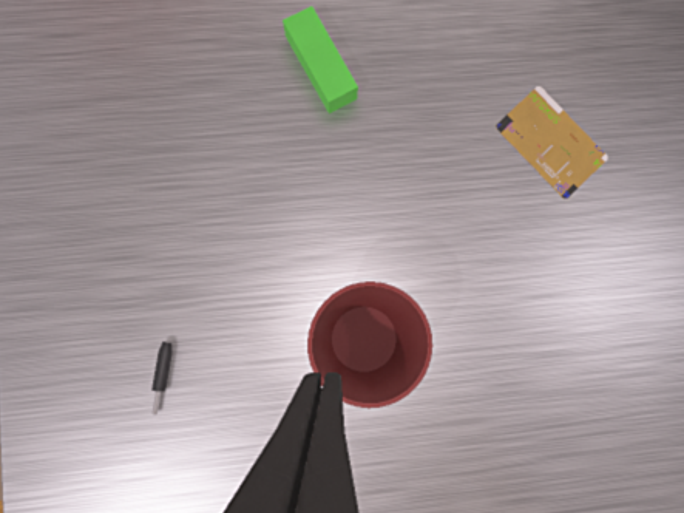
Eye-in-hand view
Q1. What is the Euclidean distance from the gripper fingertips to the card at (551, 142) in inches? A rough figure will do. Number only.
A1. 15

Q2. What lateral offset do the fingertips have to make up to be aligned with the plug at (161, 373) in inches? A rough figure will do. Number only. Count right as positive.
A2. -6

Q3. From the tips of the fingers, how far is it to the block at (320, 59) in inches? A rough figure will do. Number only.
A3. 14

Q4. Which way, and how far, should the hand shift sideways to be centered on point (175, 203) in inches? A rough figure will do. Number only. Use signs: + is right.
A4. -6

